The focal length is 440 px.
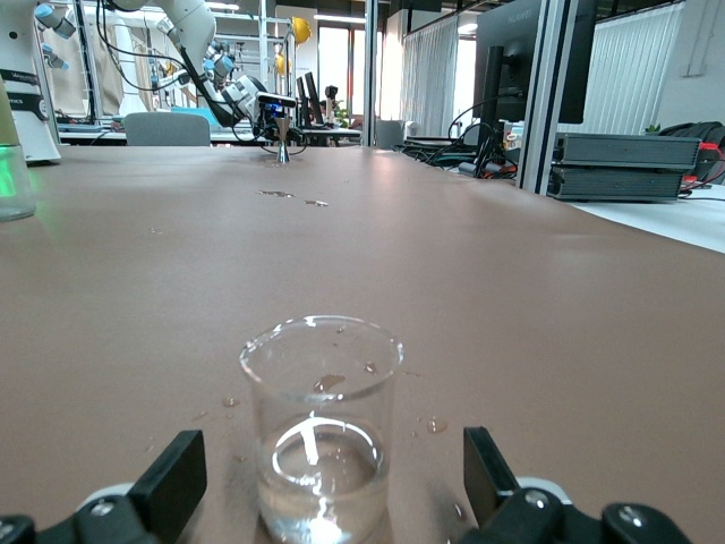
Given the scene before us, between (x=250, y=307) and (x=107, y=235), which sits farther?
(x=107, y=235)

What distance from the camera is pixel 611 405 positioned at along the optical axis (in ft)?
0.716

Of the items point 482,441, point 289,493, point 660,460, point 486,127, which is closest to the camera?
point 482,441

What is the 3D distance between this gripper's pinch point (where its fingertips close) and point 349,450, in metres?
0.025

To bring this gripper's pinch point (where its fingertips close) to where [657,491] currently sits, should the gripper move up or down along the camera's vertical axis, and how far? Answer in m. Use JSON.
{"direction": "down", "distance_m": 0.024}

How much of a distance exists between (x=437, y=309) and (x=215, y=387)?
0.163 meters

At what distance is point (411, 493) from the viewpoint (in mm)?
164

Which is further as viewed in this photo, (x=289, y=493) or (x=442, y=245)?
(x=442, y=245)

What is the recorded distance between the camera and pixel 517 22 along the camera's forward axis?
118.9cm

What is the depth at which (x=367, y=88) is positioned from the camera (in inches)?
68.32

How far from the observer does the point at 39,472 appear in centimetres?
16.6

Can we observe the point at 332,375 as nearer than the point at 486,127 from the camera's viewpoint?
Yes

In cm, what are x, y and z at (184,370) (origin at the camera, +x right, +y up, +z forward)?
(-9.7, -5.1, 23.4)

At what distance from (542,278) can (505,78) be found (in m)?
1.058

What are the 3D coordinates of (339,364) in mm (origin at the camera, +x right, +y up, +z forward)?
(-14, -51, 245)

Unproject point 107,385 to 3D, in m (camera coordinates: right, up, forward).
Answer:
(-0.129, -0.056, 0.218)

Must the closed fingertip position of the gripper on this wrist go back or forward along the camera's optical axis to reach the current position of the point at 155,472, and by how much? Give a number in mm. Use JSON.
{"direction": "back", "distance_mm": 44}

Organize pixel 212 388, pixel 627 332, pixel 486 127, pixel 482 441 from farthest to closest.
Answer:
pixel 486 127 → pixel 627 332 → pixel 212 388 → pixel 482 441

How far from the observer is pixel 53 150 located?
100.6 cm

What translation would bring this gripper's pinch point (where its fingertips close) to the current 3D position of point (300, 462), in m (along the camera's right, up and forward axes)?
(-0.015, -0.016, 0.010)

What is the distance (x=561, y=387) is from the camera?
23.1 cm

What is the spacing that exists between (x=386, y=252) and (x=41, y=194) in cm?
58.6

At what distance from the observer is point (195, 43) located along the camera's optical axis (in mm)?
1125

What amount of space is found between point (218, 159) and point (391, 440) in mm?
1199

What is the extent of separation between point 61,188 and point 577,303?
0.796 m

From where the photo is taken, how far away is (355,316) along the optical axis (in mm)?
302

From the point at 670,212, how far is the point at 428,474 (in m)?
0.787
